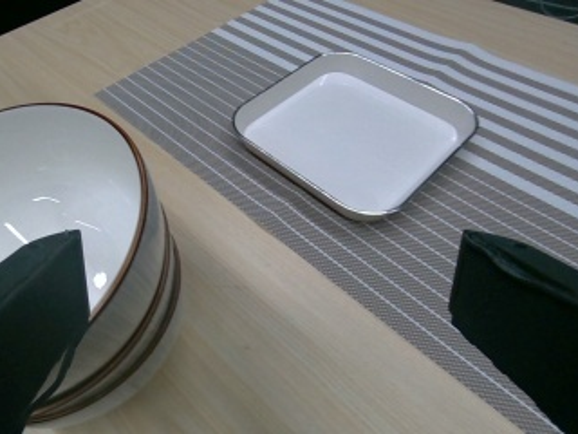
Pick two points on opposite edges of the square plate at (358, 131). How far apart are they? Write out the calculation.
Physical size ≈ 14.7 cm
Edges: (285, 76), (427, 176)
Apparent size = √((427 − 285)² + (176 − 76)²) = 174 px
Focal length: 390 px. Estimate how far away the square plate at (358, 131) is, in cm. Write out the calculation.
Distance from the camera = focal length × physical size / apparent size = 390 × 14.7 / 174 = 32.9 cm
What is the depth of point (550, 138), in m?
0.31
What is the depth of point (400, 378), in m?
0.21
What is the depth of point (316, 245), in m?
0.26
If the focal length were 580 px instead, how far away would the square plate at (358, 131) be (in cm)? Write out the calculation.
Distance from the camera = focal length × physical size / apparent size = 580 × 14.7 / 174 = 49.0 cm
